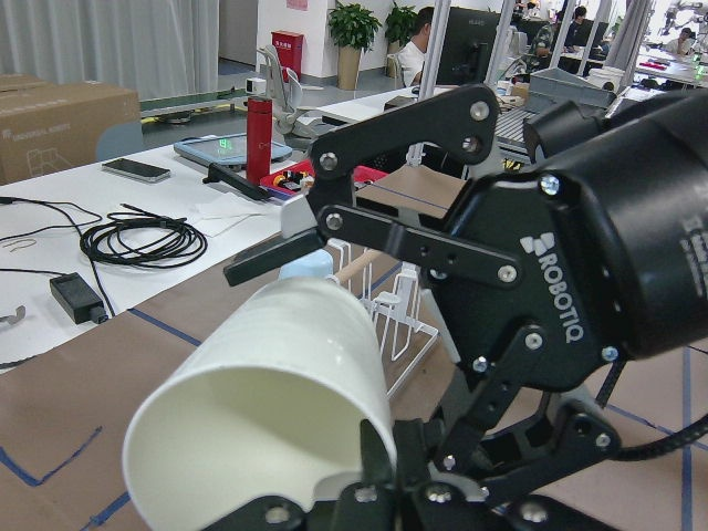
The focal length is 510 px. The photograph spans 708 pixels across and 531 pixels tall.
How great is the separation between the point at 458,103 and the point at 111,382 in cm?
57.6

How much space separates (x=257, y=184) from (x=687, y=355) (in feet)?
3.395

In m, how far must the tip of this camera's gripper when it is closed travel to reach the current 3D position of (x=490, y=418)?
0.039

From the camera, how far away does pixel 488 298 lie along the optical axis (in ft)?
0.560

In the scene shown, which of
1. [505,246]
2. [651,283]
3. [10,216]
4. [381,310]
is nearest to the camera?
[651,283]

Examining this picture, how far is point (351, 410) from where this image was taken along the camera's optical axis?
18.7 centimetres

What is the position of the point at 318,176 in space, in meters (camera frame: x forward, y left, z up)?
(0.164, 0.013, 0.028)

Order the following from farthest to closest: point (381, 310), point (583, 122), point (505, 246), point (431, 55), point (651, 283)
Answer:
point (431, 55)
point (381, 310)
point (583, 122)
point (505, 246)
point (651, 283)

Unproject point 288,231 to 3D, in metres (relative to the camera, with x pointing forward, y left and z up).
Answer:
(0.172, 0.024, 0.011)

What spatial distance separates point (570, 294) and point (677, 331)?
1.25 inches

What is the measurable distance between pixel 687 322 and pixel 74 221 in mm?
1151

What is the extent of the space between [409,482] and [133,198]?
1.218 metres

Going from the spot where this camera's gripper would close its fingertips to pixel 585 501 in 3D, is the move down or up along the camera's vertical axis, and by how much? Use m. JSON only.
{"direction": "down", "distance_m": 0.194}

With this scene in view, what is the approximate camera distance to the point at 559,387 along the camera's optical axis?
0.583 feet

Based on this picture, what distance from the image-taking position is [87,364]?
2.019 feet

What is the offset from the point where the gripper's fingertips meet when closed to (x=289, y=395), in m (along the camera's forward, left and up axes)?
(0.036, 0.039, 0.008)

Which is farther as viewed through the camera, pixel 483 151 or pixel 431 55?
pixel 431 55

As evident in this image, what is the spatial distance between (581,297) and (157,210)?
1.135 metres

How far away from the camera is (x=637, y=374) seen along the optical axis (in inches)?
29.53

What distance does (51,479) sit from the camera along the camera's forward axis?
47.9 cm

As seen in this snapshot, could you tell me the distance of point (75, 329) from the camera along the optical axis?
2.549 feet

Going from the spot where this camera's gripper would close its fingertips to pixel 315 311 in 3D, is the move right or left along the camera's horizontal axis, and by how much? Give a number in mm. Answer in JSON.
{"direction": "left", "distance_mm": 26}

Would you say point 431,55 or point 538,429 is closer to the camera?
point 538,429

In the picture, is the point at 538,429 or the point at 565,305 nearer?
the point at 565,305

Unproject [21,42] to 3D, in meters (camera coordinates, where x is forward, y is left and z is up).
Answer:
(3.051, 2.025, 1.336)

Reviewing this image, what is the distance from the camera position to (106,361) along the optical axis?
0.624 m

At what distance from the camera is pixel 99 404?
56.6 centimetres
